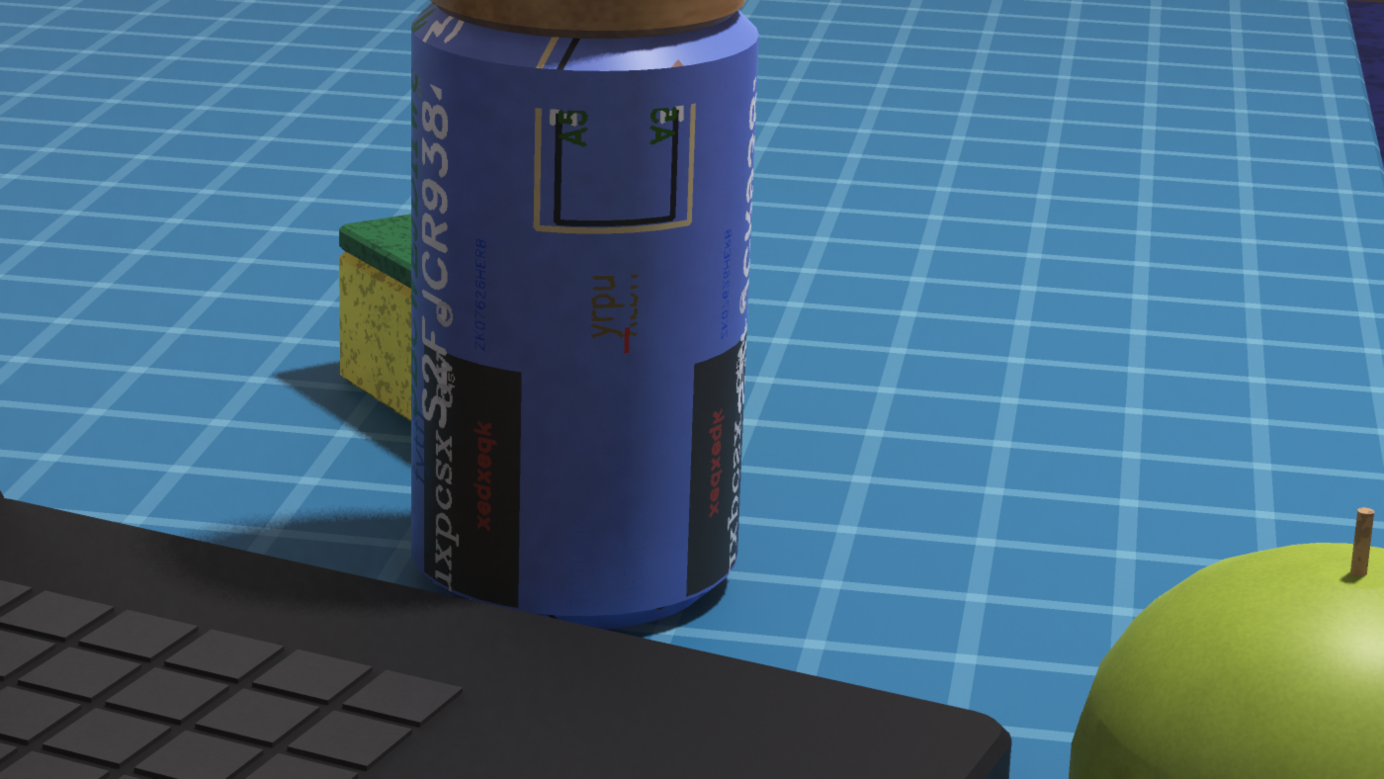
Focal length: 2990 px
Question: Give an estimate of the distance between the spot at (425, 69) and the spot at (401, 206). Give it in cm.
Answer: In the real scene, the spot at (425, 69) and the spot at (401, 206) are separated by 30.4 cm, point to point.

Question: For this image, determine the depth of the spot at (657, 638). Give it in cm.
Answer: Looking through the camera, the spot at (657, 638) is about 60.2 cm away.

Question: Quick check: how far is the spot at (1136, 708) from the spot at (610, 225) (cm)?
Answer: From the spot at (1136, 708) to the spot at (610, 225) it is 16.5 cm.

